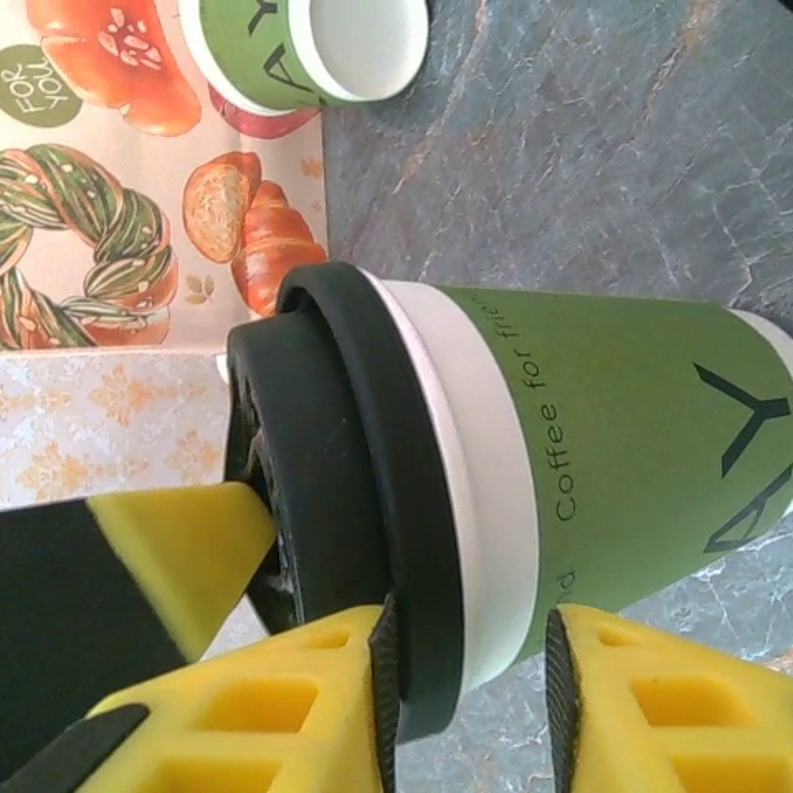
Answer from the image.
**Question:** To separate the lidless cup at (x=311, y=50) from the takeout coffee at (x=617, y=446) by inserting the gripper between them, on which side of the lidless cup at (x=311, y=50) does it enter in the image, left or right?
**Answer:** right

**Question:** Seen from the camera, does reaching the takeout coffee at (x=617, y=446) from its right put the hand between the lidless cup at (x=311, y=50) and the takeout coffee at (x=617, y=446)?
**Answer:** no

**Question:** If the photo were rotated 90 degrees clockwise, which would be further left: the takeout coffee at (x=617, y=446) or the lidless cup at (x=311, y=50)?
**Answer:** the takeout coffee

